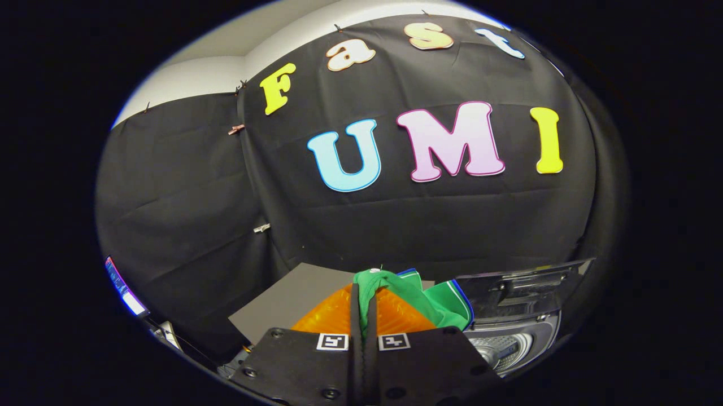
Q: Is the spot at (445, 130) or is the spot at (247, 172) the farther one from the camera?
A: spot at (247, 172)
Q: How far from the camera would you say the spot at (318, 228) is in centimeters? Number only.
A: 97.6
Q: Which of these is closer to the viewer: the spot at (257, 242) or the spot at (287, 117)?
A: spot at (287, 117)
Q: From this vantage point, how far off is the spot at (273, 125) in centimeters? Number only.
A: 79.1
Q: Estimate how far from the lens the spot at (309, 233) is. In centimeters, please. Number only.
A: 102.1
